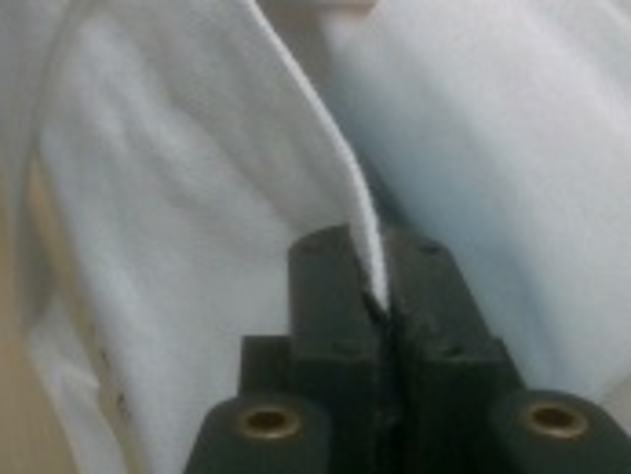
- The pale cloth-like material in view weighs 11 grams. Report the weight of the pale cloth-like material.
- The pale cloth-like material weighs 11 grams.
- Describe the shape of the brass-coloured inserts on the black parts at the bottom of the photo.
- Round, ring-shaped
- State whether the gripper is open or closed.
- Closed on the fabric
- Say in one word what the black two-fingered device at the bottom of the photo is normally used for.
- Gripping
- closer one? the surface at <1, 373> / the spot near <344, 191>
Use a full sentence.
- Between the surface at <1, 373> and the spot near <344, 191>, the one closer to the camera is the spot near <344, 191>.
